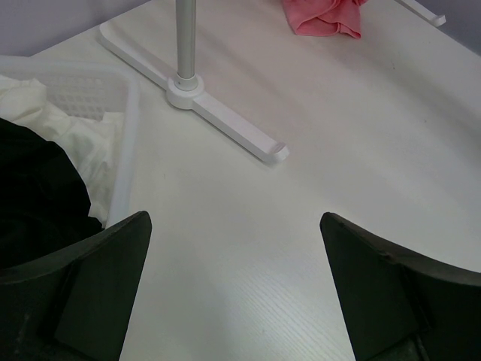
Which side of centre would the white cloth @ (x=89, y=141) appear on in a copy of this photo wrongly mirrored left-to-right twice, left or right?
left
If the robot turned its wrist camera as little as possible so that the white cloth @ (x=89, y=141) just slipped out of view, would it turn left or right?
right
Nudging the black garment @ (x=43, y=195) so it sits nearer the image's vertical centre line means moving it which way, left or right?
right
